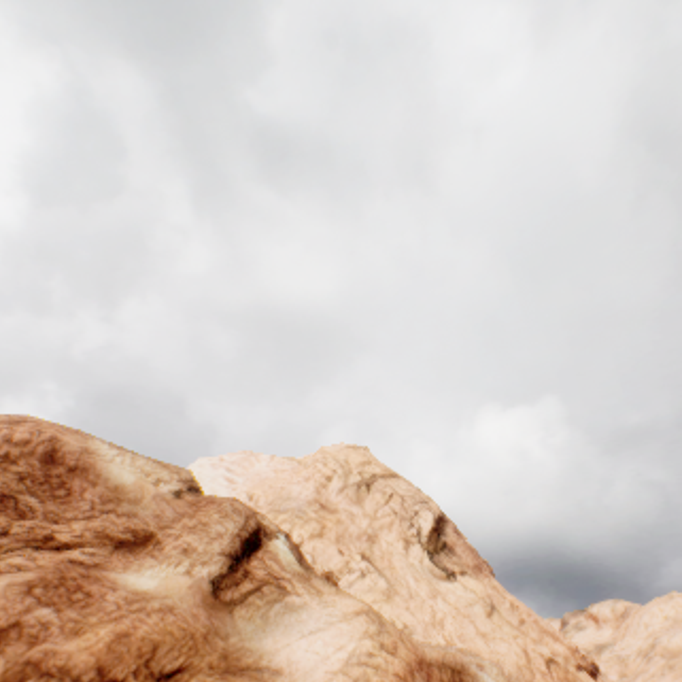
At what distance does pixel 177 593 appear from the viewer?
1515 centimetres

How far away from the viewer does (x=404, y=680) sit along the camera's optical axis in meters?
14.1

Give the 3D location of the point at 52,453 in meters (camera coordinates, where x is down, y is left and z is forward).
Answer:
(2.95, 6.84, 17.63)

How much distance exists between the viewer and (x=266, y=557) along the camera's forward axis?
16660 millimetres

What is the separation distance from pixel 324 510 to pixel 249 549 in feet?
27.9

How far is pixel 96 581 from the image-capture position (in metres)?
15.1

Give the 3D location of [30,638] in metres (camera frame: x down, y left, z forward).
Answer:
(6.01, 6.01, 13.85)

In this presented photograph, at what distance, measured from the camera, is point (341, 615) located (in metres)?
15.3

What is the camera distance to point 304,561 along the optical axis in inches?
683

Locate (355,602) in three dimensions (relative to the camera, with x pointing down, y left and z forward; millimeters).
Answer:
(6379, -405, 15765)

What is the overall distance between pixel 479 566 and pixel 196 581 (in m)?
12.8

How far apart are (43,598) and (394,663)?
7.43m

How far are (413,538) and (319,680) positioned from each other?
1037cm

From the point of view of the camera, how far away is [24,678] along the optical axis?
1330 centimetres

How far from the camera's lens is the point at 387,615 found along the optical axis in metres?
20.2

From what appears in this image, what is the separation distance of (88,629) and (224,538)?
3.56m

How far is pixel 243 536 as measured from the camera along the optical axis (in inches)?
663
